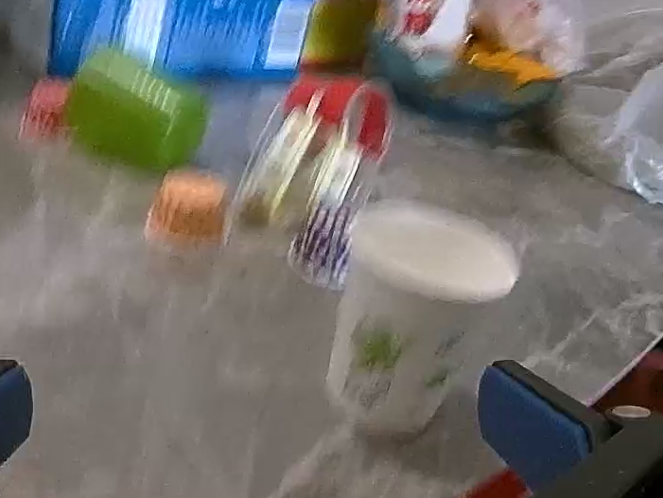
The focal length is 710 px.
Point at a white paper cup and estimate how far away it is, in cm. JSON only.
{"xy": [429, 271], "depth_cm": 27.5}
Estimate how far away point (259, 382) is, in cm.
31.0
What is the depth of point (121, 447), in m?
0.26
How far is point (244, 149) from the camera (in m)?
0.57
